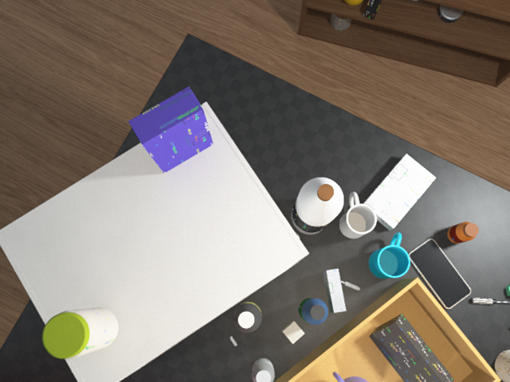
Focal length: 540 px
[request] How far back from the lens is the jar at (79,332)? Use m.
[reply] About 0.66 metres
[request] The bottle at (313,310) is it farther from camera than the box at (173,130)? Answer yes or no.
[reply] Yes
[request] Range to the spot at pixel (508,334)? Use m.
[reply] About 1.22 metres
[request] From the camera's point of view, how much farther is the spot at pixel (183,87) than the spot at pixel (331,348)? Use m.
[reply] About 0.24 metres
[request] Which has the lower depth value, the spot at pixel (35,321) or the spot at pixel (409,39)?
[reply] The spot at pixel (35,321)
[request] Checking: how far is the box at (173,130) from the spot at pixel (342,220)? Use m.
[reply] About 0.63 metres
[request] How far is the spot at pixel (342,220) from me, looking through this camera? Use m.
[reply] About 1.23 metres
